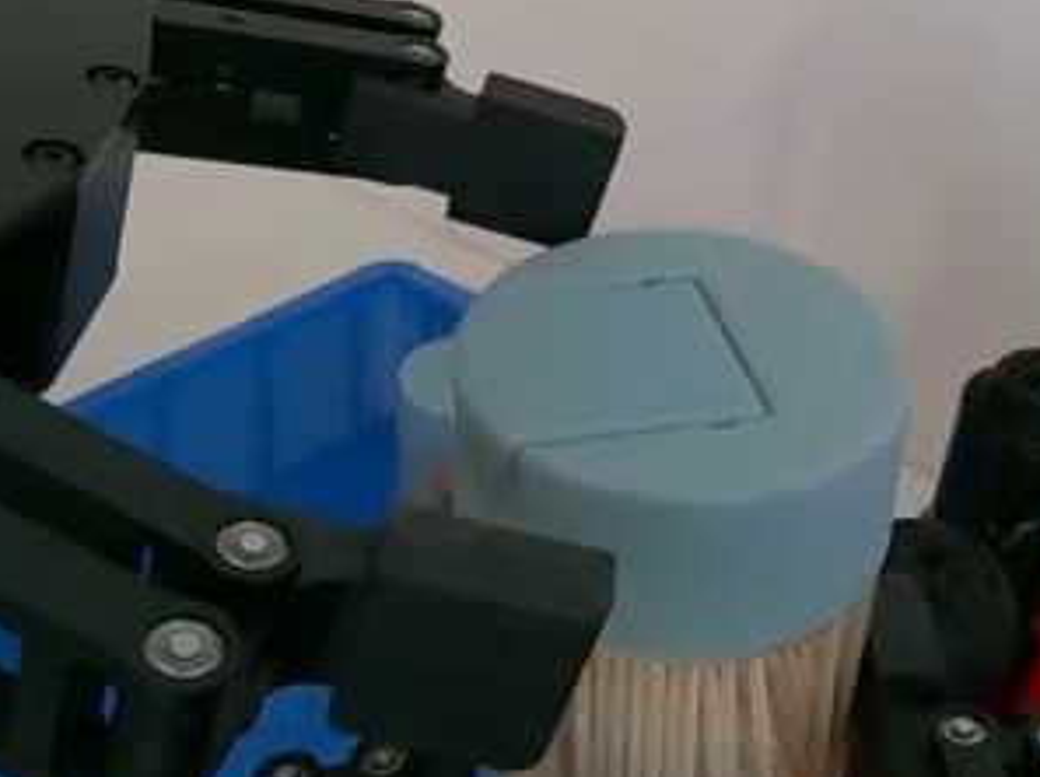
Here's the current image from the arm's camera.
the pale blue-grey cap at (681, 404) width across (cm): 3.6
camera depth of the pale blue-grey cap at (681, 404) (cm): 11.4
